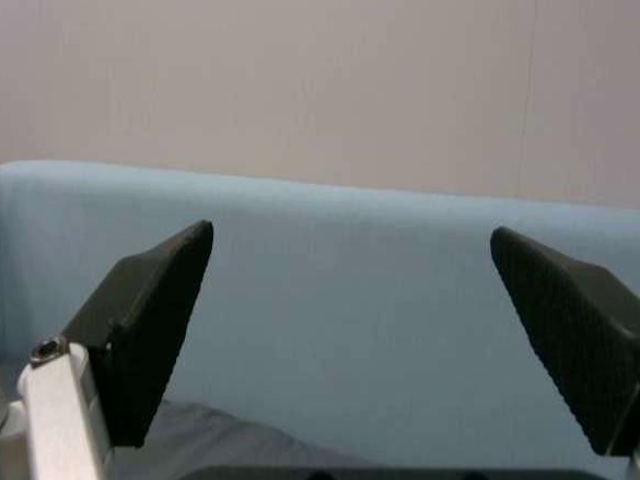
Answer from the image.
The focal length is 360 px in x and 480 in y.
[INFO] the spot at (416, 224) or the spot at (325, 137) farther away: The spot at (325, 137)
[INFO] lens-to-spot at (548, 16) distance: 595 mm
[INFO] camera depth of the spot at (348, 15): 684 mm
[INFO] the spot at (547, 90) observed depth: 612 mm
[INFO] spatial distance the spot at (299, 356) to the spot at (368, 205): 263 mm
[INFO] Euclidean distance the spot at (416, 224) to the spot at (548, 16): 345 mm
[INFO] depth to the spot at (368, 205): 648 mm
